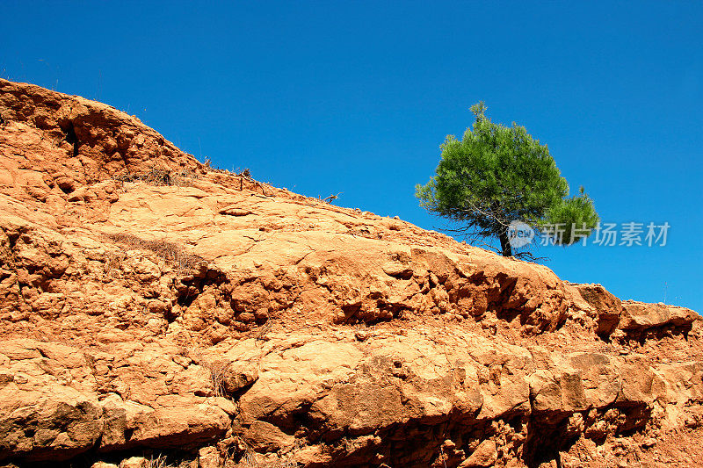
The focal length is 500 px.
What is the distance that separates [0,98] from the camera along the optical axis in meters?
7.20

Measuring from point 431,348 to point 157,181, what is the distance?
506 cm

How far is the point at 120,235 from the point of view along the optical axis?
20.9ft

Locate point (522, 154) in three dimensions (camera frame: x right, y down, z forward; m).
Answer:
(6.08, -2.81, 17.88)

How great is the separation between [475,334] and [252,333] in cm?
327

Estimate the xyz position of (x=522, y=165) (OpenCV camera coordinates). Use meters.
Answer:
(6.05, -2.43, 17.80)

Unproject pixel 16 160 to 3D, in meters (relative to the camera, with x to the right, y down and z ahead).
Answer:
(-4.67, -1.03, 7.00)

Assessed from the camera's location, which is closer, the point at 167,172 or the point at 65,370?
the point at 65,370

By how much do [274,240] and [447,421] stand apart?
3.23m

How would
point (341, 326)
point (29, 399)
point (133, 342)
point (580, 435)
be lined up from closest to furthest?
point (29, 399)
point (133, 342)
point (341, 326)
point (580, 435)

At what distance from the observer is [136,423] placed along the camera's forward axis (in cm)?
455

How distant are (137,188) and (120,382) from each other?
3719mm

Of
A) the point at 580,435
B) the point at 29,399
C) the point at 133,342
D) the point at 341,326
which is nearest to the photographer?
the point at 29,399

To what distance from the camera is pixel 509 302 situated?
316 inches

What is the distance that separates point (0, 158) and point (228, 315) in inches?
154

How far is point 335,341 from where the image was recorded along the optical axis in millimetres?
6078

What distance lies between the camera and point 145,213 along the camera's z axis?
7.25 metres

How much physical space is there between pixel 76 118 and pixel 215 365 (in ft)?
15.3

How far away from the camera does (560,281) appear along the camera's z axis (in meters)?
9.09

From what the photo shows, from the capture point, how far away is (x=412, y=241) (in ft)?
27.2

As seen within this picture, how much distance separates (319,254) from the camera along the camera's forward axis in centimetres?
677

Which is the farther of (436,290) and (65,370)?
(436,290)
